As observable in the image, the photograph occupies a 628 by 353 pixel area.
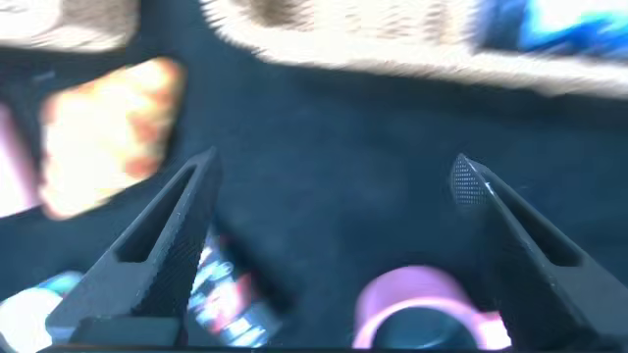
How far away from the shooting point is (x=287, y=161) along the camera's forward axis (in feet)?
0.820

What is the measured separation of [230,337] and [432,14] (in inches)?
10.72

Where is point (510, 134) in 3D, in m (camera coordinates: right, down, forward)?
(0.141, -0.032, 0.224)

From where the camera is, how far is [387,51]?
159 mm

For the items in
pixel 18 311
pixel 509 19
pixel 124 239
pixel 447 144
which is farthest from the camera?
pixel 18 311

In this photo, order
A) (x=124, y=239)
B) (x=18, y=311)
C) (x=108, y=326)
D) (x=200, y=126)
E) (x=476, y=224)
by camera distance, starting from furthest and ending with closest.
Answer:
(x=18, y=311)
(x=200, y=126)
(x=476, y=224)
(x=124, y=239)
(x=108, y=326)

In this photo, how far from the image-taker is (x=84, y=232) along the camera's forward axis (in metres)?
0.289

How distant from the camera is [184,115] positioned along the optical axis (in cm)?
25.2

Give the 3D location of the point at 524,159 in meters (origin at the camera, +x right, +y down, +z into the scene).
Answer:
(0.152, -0.015, 0.227)

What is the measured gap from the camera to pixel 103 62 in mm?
251

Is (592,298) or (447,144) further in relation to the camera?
(447,144)

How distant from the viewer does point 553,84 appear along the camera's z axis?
21.2 centimetres

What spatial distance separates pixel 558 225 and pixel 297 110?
21.2 cm

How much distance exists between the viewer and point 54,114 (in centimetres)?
22.9

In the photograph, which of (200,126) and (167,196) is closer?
(167,196)

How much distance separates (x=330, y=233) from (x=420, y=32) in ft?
0.528

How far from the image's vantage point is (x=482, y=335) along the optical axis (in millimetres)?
204

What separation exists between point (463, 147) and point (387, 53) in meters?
0.109

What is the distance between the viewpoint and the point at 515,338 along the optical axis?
8.7 centimetres

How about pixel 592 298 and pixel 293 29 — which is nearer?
pixel 592 298

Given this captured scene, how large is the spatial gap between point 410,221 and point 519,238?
0.166m

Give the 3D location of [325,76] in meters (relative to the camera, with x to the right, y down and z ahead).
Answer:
(0.010, -0.075, 0.232)

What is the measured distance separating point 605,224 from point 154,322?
29.6 cm
